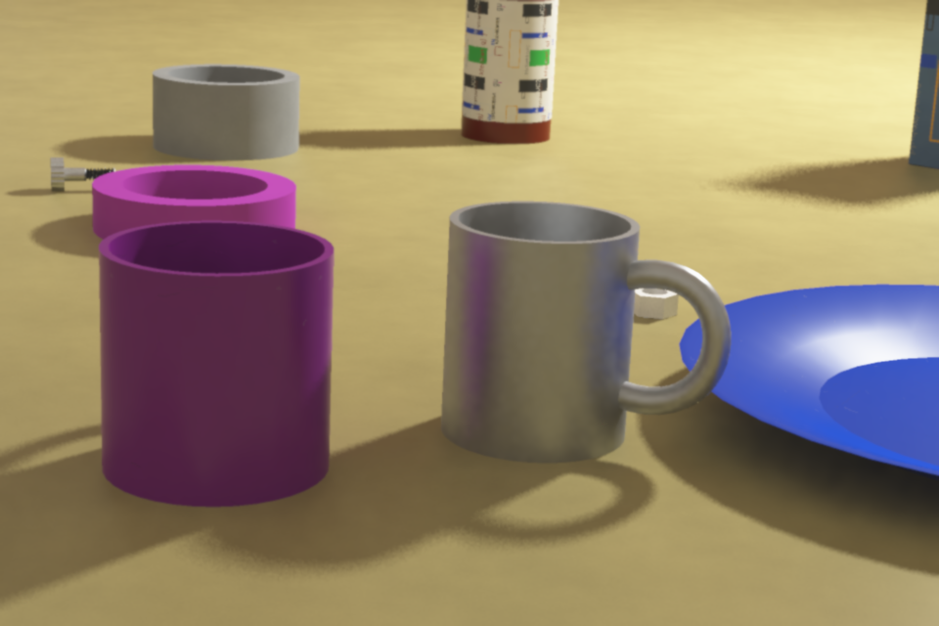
Distance from camera to the bolt near (71, 174) minus distance to the mug near (558, 332): what is it? Roughly is fine.
The depth of the bolt near (71, 174) minus the depth of the mug near (558, 332) comes out to 0.40 m.
Is the camera closer to the point at (571, 384) than to the point at (572, 195)? Write 1 for yes and 0 for no.
1
If I'm looking through this camera, how far away is the point at (320, 228)? Roughly is fine.
The point at (320, 228) has a depth from the camera of 0.93 m.
